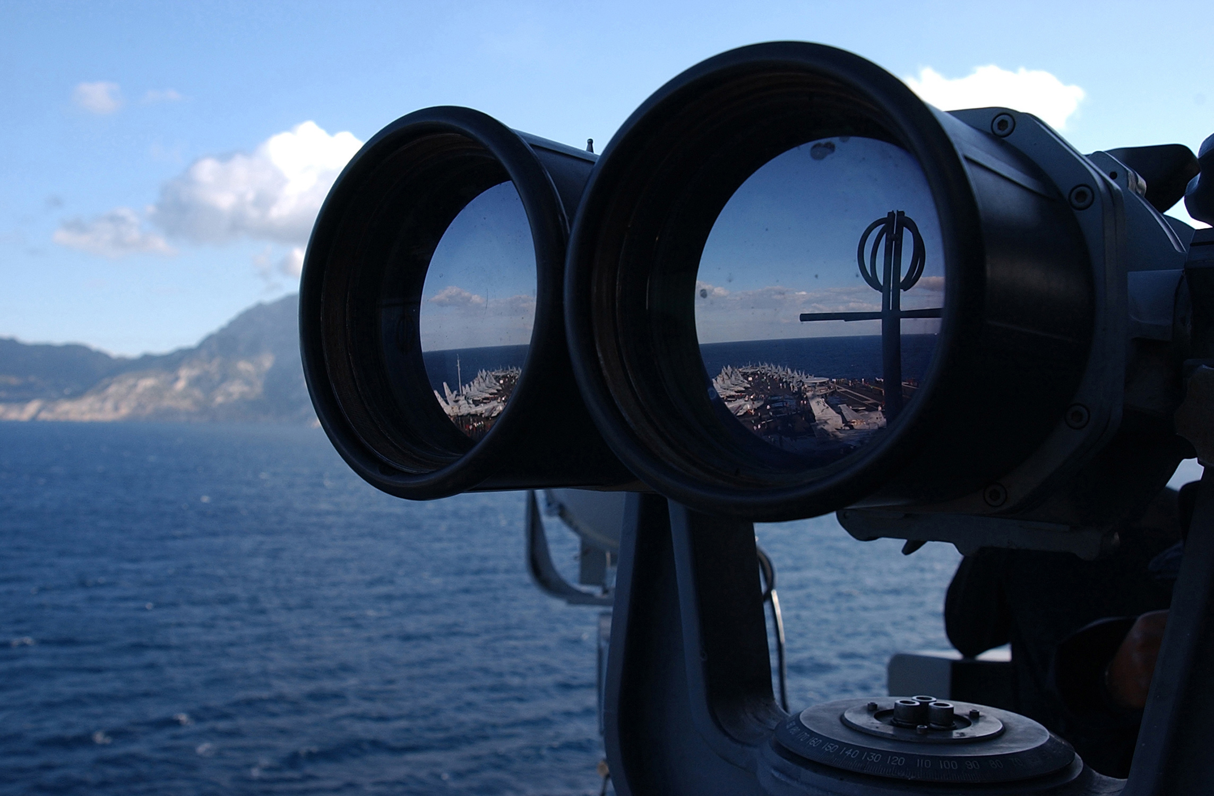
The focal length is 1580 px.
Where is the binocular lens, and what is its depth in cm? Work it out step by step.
Location: (821, 296)
Endpoints: (789, 451), (855, 136)
Size in the image = √((855 − 789)² + (451 − 136)²) = 322 px
Real size ≈ 12.1 cm
Distance from the camera = focal length × real size / size in the image = 1580 × 12.1 / 322 = 59.4 cm
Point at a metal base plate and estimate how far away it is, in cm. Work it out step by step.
Location: (924, 747)
Endpoints: (776, 733), (1075, 757)
Size in the image = √((1075 − 776)² + (757 − 733)²) = 300 px
Real size ≈ 12.4 cm
Distance from the camera = focal length × real size / size in the image = 1580 × 12.4 / 300 = 65.3 cm
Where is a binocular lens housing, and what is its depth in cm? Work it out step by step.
Location: (821, 290)
Endpoints: (573, 243), (1090, 341)
Size in the image = √((1090 − 573)² + (341 − 243)²) = 526 px
Real size ≈ 19.7 cm
Distance from the camera = focal length × real size / size in the image = 1580 × 19.7 / 526 = 59.2 cm
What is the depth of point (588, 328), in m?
0.61
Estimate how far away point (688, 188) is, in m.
0.64
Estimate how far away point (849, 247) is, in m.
0.59
